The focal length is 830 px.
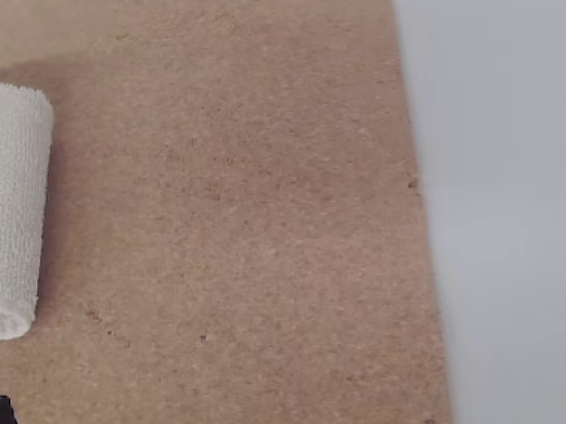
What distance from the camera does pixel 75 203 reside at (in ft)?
1.091

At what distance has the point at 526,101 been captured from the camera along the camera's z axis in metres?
0.333

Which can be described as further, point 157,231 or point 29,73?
point 29,73

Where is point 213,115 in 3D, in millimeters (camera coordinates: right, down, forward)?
(-30, -41, 346)

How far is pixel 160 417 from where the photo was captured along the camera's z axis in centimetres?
27.9

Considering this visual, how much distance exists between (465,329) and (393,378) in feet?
0.104

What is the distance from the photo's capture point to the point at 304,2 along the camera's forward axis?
1.232 ft

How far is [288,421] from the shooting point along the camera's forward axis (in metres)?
0.274

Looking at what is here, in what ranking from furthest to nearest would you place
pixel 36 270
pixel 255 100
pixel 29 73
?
pixel 29 73 → pixel 255 100 → pixel 36 270

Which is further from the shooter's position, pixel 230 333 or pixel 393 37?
pixel 393 37

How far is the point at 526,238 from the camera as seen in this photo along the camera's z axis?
0.300m

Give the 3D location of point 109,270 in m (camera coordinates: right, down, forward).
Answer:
(-0.068, 0.022, 0.313)

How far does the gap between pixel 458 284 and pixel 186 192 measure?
11.3 centimetres

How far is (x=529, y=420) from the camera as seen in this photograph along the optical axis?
264mm

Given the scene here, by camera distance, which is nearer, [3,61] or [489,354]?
[489,354]

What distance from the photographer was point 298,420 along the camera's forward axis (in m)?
0.273

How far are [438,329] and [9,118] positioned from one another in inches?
7.54

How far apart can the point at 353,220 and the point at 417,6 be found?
0.392 ft

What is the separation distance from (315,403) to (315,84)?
0.141 metres

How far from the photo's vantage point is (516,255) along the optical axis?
0.297 meters

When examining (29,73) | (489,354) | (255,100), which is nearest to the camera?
(489,354)

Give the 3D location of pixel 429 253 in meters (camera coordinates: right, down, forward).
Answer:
(0.054, 0.015, 0.302)

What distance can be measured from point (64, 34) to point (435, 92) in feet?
0.604
